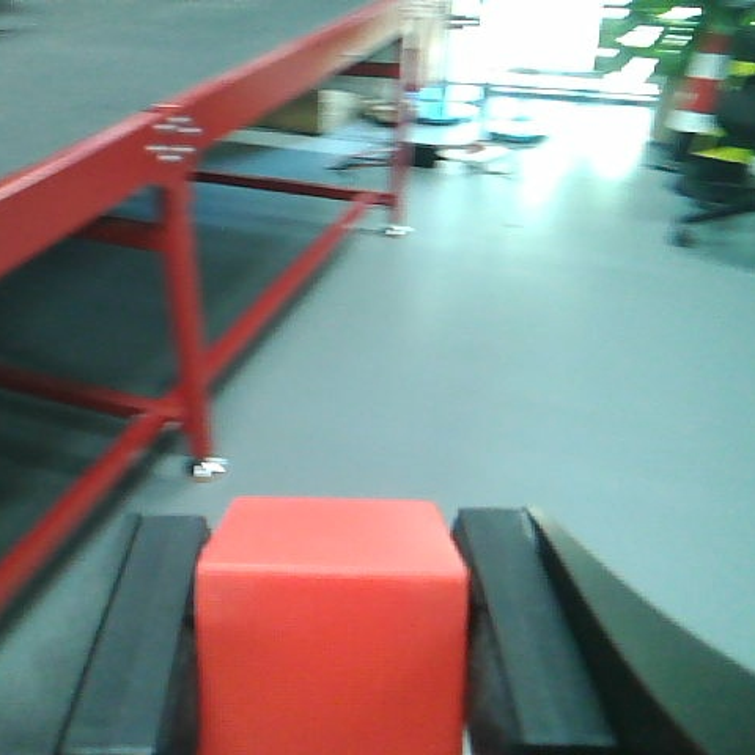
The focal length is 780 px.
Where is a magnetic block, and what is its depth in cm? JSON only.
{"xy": [331, 598], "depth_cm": 9.6}
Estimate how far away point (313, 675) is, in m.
0.098
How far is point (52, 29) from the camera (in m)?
1.825
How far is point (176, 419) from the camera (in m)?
1.611
